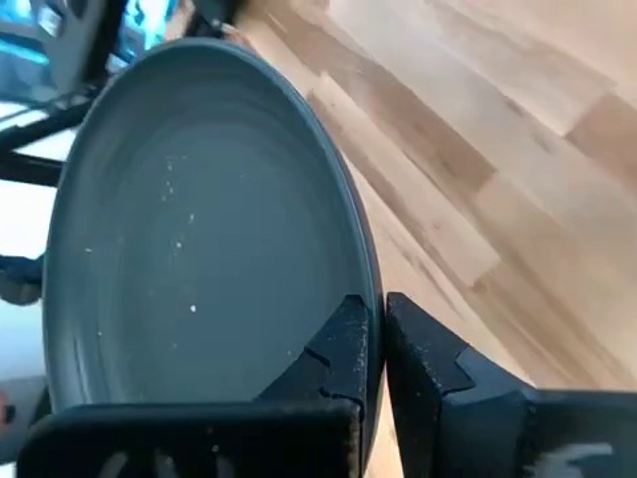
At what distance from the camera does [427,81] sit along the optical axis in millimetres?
369

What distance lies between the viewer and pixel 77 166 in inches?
7.94

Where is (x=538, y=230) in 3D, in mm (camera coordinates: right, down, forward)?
(155, -6, 297)

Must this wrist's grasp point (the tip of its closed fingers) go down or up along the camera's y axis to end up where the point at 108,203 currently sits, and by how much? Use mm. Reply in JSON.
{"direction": "up", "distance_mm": 35}

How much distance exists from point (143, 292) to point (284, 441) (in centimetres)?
18.4

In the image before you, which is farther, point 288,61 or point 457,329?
point 288,61

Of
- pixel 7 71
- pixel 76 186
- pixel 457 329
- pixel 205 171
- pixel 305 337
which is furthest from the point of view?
pixel 7 71

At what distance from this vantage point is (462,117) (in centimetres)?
34.3

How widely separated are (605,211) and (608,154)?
0.037 metres

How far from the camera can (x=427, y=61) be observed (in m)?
0.370

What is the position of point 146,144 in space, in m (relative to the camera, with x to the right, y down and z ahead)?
(-0.074, -0.041, 0.188)

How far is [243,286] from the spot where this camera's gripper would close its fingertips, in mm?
70

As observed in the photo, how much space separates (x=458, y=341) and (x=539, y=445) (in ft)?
0.135

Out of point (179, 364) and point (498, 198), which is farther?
point (498, 198)

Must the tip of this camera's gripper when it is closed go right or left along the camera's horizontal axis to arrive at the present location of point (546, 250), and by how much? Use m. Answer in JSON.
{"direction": "right", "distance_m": 0.144}

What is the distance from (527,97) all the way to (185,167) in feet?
0.837

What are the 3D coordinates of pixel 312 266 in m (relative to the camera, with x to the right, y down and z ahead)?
(-0.002, 0.009, 0.142)

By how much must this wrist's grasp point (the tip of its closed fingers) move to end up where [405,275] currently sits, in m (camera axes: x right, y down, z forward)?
(0.061, 0.013, 0.264)

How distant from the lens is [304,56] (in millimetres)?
486

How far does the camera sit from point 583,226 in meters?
0.277

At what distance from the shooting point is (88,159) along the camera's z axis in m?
0.200

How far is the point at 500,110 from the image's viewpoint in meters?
0.321

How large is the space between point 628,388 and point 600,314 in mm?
46

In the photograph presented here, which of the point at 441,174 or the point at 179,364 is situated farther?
the point at 441,174

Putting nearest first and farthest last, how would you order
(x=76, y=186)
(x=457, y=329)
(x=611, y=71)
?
(x=76, y=186)
(x=611, y=71)
(x=457, y=329)

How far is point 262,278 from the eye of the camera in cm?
15.8

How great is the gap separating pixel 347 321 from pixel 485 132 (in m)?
0.291
